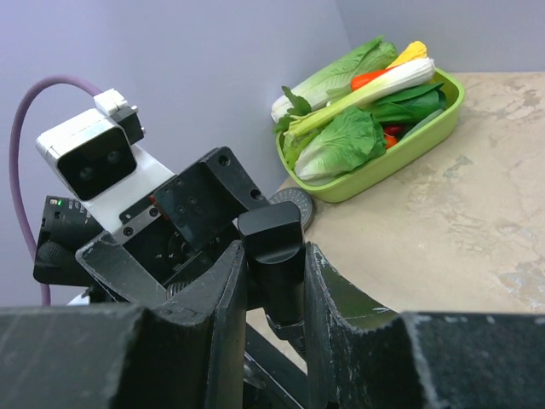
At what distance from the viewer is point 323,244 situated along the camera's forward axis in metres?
0.64

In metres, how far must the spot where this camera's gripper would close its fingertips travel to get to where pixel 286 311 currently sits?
0.03

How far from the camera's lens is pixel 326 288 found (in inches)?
3.63

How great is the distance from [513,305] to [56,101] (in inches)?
28.31

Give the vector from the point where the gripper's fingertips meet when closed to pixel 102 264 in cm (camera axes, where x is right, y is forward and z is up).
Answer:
(-9.7, 3.7, -1.3)

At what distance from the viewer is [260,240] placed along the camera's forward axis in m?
0.13

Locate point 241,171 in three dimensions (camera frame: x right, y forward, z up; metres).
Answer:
(-0.026, 0.230, 0.026)

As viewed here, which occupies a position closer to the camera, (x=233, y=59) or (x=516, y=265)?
(x=516, y=265)

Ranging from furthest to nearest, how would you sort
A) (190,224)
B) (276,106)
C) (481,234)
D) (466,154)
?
1. (276,106)
2. (466,154)
3. (481,234)
4. (190,224)

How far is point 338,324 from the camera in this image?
6.4 cm

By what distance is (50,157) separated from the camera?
180 millimetres

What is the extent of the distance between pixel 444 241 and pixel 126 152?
0.49m

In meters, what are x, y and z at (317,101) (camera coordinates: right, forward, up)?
(0.082, 0.719, 0.232)

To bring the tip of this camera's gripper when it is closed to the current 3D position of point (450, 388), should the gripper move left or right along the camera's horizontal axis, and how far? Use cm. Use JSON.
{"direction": "right", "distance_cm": 1.7}

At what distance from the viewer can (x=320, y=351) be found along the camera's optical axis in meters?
0.08

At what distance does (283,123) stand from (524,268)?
493mm

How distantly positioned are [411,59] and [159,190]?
64.2 centimetres

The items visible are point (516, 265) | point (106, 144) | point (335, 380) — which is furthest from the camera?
point (516, 265)

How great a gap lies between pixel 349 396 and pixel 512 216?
0.55 m

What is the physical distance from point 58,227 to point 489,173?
0.61 metres

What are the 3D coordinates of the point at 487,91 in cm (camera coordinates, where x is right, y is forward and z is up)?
(42.2, 67.1, 23.9)

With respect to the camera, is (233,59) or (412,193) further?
(233,59)

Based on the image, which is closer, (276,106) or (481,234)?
(481,234)

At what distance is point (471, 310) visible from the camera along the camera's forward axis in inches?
17.76

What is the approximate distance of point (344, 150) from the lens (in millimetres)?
570

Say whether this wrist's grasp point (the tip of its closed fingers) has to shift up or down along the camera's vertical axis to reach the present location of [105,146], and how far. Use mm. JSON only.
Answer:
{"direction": "up", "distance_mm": 55}

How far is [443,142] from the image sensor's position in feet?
2.12
